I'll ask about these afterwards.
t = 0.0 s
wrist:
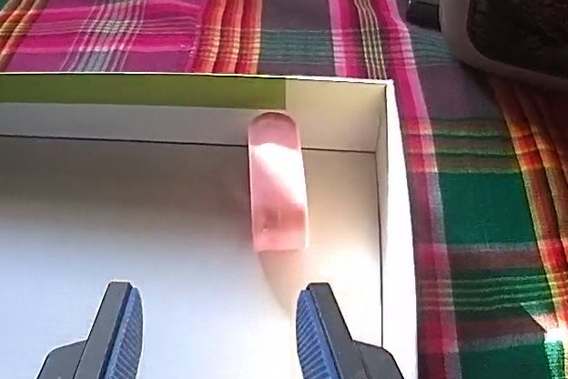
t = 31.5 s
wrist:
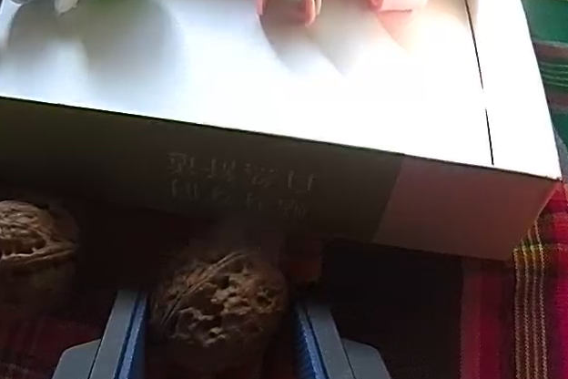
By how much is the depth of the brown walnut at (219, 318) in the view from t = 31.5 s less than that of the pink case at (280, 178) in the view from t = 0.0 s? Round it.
7 centimeters

